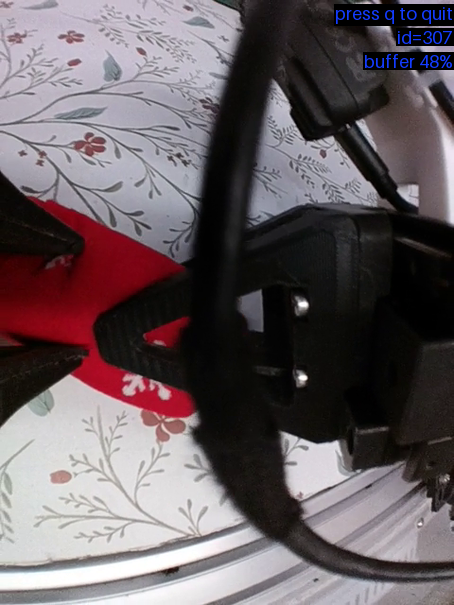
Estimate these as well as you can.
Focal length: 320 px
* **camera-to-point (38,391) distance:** 6.6 cm
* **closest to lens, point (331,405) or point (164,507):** Point (331,405)
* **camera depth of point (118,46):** 15.6 cm
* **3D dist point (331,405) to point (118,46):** 22.9 cm
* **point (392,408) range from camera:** 6.4 cm
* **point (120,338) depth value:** 9.1 cm
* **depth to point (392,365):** 6.5 cm
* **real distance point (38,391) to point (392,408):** 8.3 cm
